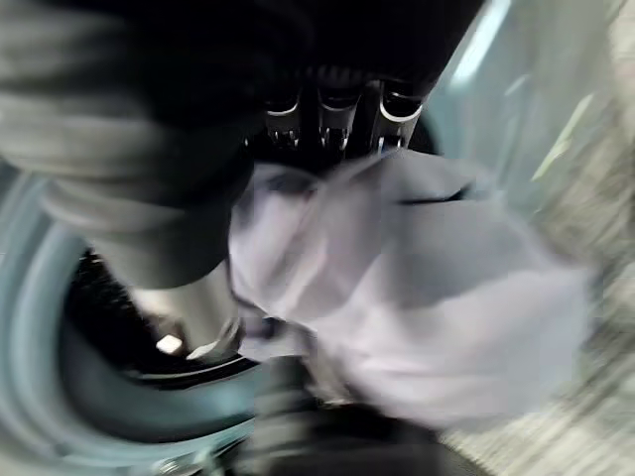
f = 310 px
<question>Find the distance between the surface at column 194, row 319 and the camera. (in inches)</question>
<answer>3.1 in from the camera.</answer>
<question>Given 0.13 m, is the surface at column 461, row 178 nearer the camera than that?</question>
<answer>Yes</answer>
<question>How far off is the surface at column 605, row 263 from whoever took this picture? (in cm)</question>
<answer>40.1 cm or so.</answer>
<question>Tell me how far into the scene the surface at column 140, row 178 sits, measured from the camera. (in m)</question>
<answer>Around 0.048 m.</answer>
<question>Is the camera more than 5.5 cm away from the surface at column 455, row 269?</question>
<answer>Yes</answer>
